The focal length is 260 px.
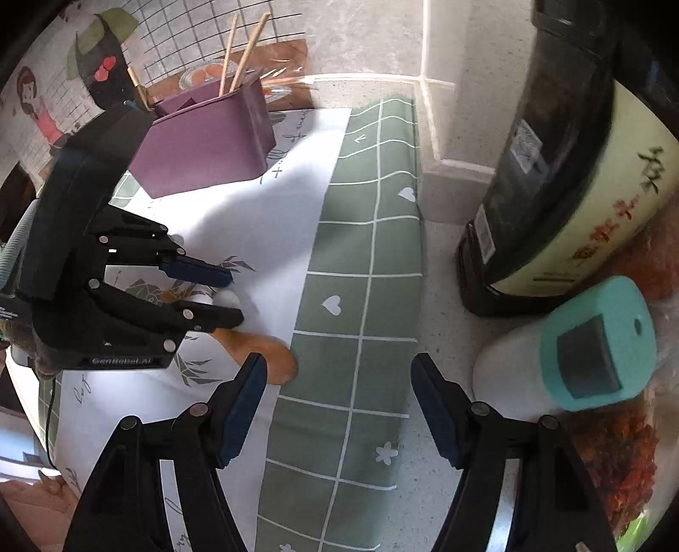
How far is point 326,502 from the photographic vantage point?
12.1 cm

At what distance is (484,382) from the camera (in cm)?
13.9

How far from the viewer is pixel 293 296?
19.3 centimetres

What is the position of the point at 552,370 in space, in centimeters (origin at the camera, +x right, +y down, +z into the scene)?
(8.6, 3.3, 7.5)

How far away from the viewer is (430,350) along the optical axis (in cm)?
16.9

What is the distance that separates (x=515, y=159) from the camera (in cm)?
8.8

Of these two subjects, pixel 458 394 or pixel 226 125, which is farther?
pixel 226 125

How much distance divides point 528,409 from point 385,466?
8.8cm

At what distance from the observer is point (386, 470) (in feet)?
0.41

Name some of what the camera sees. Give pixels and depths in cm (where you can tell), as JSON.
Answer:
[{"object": "teal-capped white container", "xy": [594, 347]}, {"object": "dark bottle", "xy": [547, 169], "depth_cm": 6.8}, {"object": "purple utensil holder", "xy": [203, 140], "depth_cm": 19.7}]

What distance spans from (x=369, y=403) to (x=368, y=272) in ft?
0.30

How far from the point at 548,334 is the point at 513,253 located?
46 millimetres

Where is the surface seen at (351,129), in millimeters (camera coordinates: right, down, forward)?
(15, -192, 275)

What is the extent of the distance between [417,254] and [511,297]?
74 millimetres

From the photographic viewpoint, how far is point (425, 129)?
19.5 centimetres

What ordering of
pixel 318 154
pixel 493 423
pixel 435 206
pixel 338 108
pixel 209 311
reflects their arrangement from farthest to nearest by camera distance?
pixel 338 108, pixel 318 154, pixel 435 206, pixel 209 311, pixel 493 423

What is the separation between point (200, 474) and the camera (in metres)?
0.05

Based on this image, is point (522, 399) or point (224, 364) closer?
point (522, 399)
